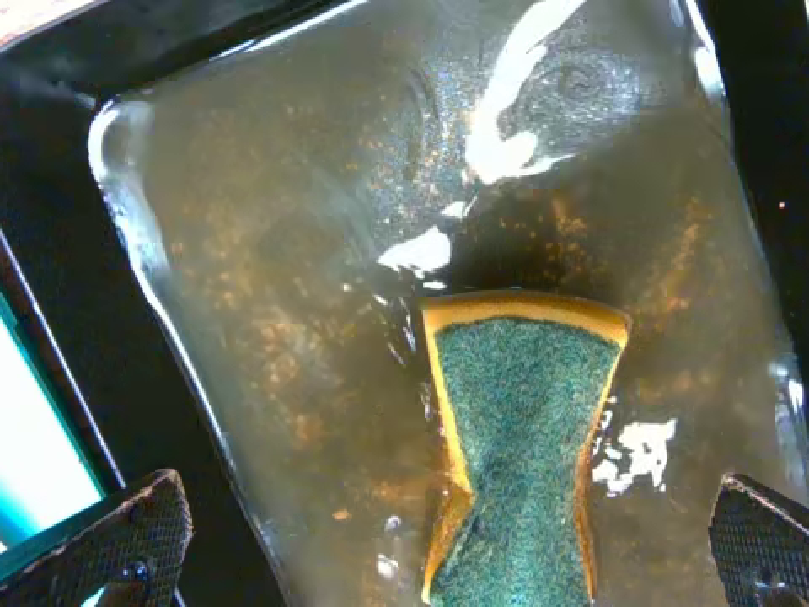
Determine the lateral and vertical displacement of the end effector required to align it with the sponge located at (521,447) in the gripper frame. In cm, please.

2.0 cm right / 2.4 cm down

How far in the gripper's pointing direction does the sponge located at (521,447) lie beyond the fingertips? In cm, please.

4.4 cm

